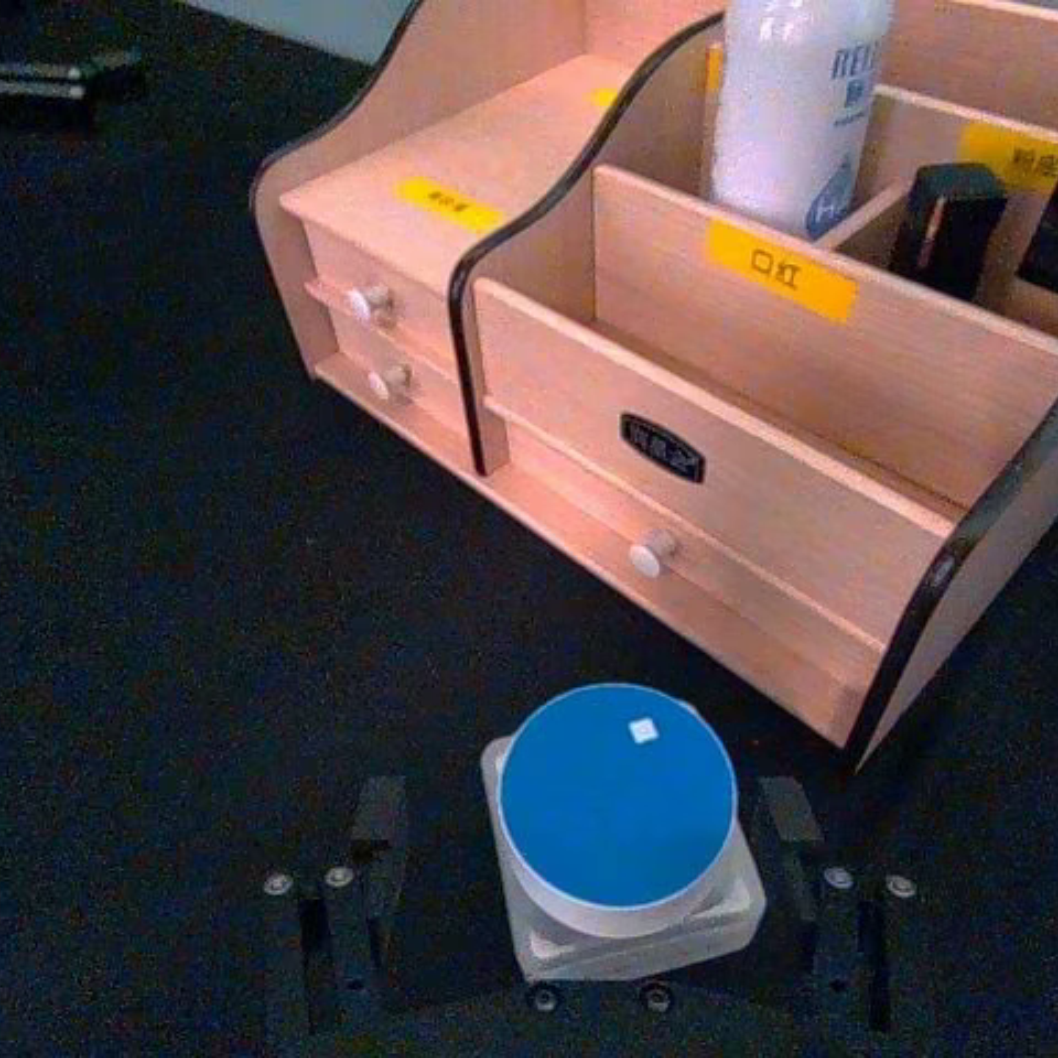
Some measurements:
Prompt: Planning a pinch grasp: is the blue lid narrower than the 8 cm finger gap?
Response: yes

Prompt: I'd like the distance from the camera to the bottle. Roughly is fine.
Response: 23 cm

